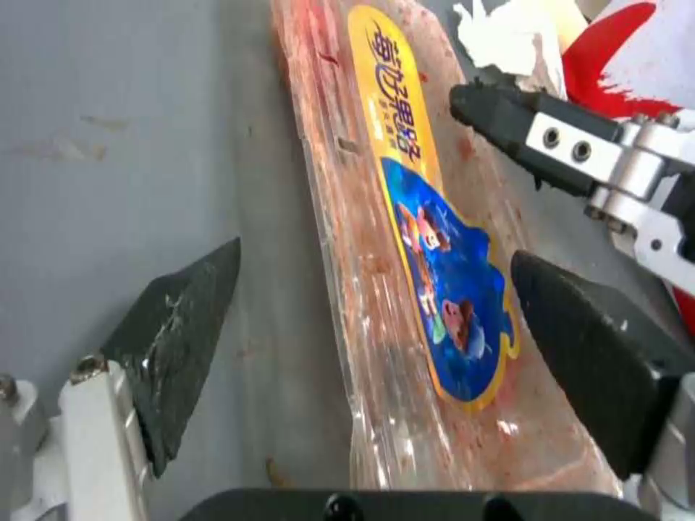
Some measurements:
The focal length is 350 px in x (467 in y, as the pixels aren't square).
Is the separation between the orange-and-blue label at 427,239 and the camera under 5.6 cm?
No.

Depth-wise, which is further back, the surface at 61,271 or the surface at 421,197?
The surface at 421,197.

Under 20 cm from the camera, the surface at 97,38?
Yes.

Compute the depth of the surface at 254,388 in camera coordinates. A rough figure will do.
11 cm.

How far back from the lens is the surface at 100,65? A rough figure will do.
13 cm.

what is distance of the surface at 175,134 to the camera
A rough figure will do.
13 cm.

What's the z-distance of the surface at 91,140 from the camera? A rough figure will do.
12 cm.

